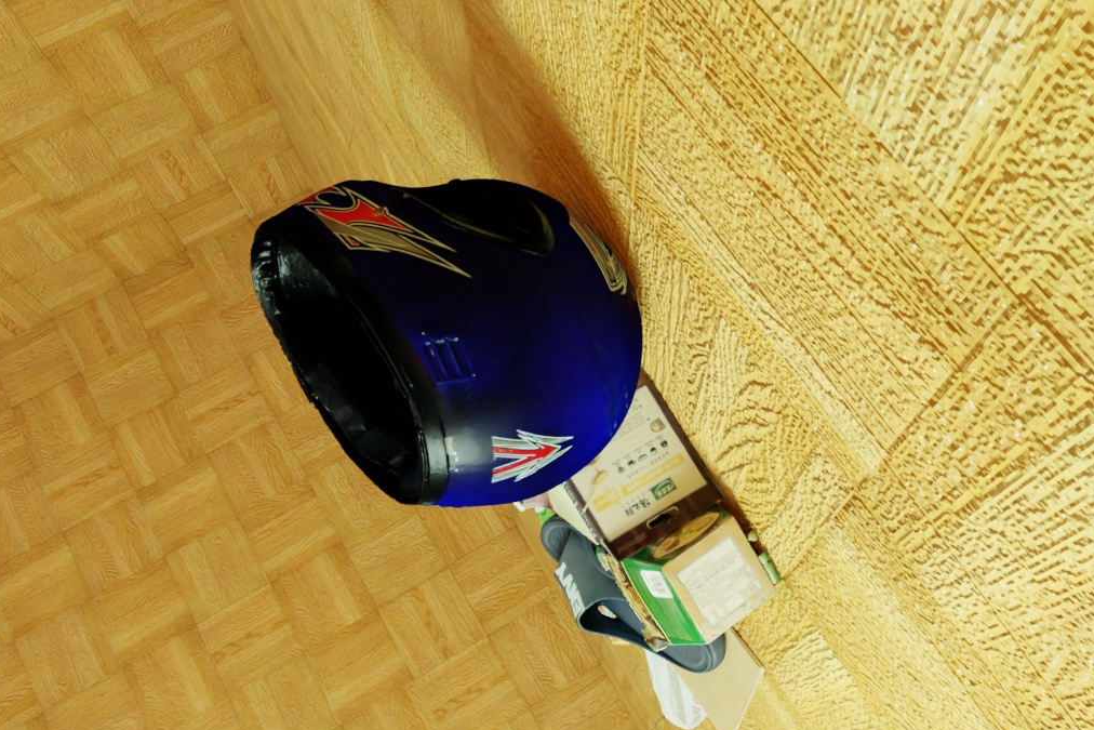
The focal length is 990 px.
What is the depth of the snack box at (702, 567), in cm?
86.4
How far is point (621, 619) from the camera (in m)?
1.10
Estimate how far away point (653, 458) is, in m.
0.85
